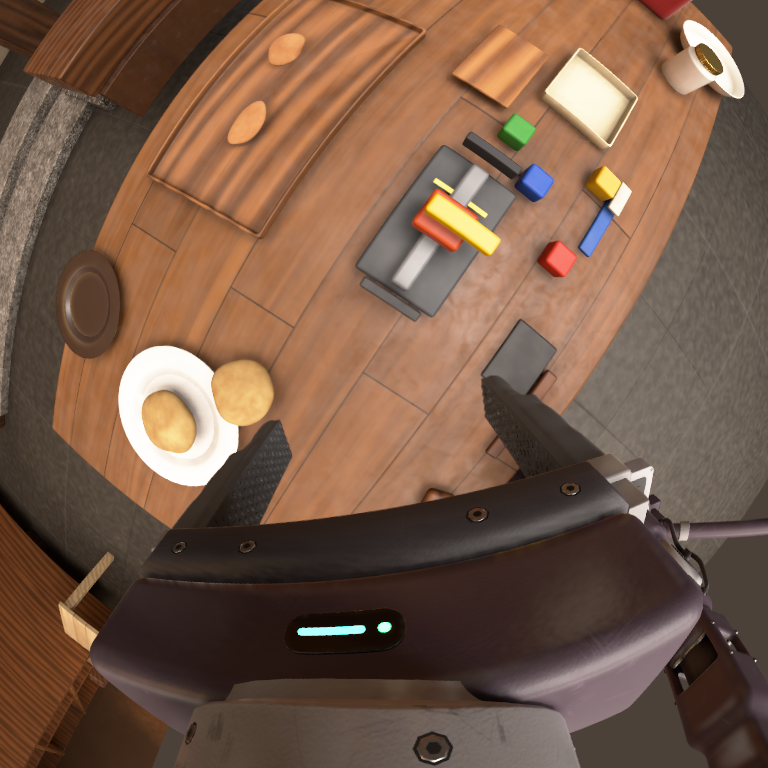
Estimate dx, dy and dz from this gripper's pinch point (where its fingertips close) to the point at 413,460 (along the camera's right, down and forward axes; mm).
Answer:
(52, 114, 406)

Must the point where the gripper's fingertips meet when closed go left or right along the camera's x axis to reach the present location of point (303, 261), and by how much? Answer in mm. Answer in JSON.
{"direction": "left", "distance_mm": 124}

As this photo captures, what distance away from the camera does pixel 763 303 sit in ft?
3.989

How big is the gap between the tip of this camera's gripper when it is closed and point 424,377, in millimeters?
373

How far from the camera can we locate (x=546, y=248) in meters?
0.480

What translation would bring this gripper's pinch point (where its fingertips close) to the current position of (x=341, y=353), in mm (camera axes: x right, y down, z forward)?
(-66, -67, 356)

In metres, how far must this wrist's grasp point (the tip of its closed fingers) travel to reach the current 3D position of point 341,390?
0.378

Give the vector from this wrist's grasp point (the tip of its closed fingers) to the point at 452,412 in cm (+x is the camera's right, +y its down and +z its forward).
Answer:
(11.5, 2.8, 38.2)

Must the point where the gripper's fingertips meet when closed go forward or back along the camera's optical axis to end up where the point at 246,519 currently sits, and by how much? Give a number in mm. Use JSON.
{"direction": "back", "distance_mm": 64}

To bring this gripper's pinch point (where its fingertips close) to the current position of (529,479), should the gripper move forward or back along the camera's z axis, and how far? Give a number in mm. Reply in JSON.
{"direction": "back", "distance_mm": 114}

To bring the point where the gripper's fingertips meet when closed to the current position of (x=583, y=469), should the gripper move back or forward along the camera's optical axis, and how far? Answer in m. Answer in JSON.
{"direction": "back", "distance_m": 0.117}

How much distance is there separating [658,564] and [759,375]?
2839 mm

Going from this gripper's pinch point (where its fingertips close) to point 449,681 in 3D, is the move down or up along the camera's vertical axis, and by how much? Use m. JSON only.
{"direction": "down", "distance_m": 0.018}

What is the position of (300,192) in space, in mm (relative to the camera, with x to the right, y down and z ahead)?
(-130, -298, 471)

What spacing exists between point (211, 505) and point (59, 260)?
2.111m

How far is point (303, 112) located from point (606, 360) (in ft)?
4.884

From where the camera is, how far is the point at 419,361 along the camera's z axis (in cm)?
54.4

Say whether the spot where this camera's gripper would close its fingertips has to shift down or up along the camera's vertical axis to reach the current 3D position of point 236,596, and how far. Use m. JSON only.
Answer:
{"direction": "down", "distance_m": 0.020}

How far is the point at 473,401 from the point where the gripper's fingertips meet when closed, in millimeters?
406

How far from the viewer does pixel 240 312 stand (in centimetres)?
52.1
